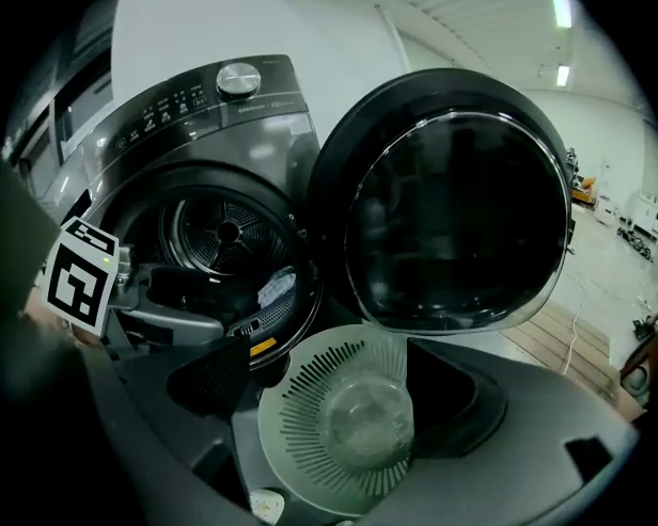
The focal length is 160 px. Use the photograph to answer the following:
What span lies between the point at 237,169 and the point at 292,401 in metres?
0.487

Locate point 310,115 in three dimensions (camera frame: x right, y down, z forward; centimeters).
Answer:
(-3.1, -25.0, 21.6)

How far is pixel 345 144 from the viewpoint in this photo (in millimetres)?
160

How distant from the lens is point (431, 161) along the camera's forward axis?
13.5 cm

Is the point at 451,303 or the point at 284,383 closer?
the point at 451,303

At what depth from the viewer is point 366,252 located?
0.686 feet

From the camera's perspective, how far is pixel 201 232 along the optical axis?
581mm

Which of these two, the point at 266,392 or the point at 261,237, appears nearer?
the point at 266,392

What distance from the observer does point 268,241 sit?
2.420 ft

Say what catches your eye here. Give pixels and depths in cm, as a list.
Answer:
- basket (307,386): 36.2 cm
- cloth (276,287): 47.9 cm

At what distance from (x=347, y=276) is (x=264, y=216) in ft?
0.567

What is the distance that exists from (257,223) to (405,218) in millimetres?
664

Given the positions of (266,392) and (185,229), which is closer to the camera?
(266,392)

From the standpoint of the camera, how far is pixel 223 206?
1.924 ft

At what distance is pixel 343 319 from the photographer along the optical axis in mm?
439

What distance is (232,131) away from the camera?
173mm

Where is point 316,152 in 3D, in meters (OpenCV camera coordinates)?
(-0.021, -0.193, 0.247)

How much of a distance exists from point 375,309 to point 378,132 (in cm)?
23.9
